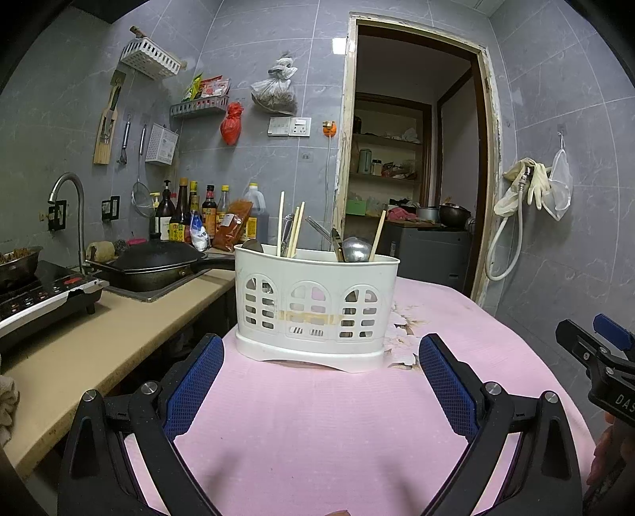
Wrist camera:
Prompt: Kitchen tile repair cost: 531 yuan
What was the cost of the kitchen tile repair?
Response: 531 yuan

Prompt: Give me the range from the camera to the white plastic utensil holder at column 315, row 308. In m, please. Round it.
Response: 0.25

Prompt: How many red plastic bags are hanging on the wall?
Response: There is one red plastic bag hanging on the wall.

Prompt: I want the one farther from the camera, the pink cloth at column 317, row 417 or the black wok at column 158, row 262.
Response: black wok

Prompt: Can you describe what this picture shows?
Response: It shows a grey-tiled kitchen with a white plastic basket of utensils on a pink-covered table, a counter with pans and bottles to the left, and an open doorway behind, with black and blue grippers in the foreground.

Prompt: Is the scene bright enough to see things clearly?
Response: Yes, the kitchen is well lit, though the room through the doorway is darker.

Prompt: What's the z-distance of the spot at column 416, row 74 from the camera? In m, please. Round it.
Response: 1.53

Prompt: Which sits in front relative to the camera, the spot at column 133, row 156 or the metal ladle at column 355, row 249?
Response: metal ladle at column 355, row 249

